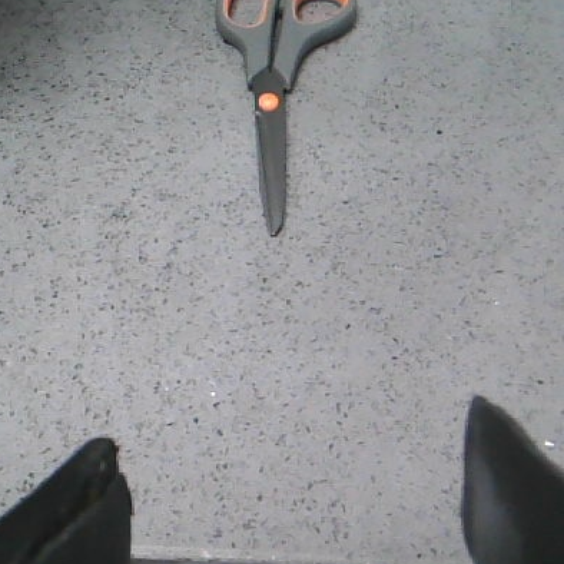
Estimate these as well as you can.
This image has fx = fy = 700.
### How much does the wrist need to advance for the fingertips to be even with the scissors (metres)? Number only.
0.307

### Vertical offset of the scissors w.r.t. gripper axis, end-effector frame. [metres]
up: 0.062

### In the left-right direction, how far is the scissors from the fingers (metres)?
left: 0.013

